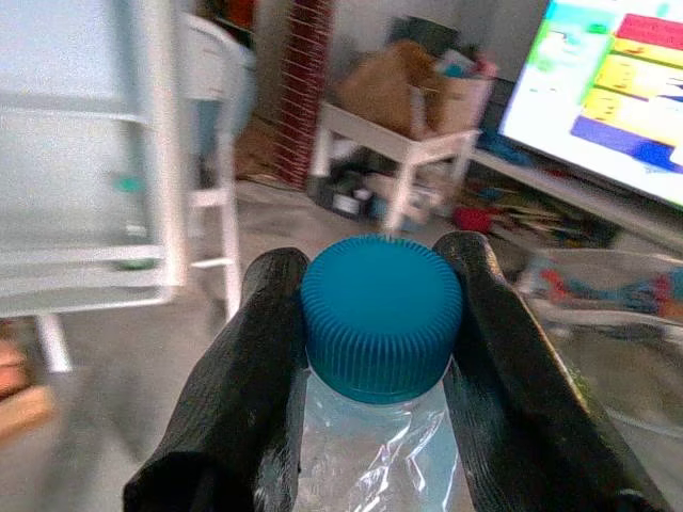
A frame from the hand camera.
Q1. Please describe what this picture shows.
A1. The picture shows two dark gripper fingers around a clear container with a ridged teal-blue cap, in a cluttered room with white furniture.

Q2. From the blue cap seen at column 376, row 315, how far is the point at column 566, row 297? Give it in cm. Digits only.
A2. 127.6

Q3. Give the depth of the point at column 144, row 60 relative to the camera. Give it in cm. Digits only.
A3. 55.8

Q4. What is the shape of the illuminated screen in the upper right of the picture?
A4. The visible part of the screen appears to be rectangular.

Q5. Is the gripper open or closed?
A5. The gripper is closed on an object held between its fingers.

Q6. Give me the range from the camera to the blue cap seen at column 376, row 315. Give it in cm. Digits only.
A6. 7.5

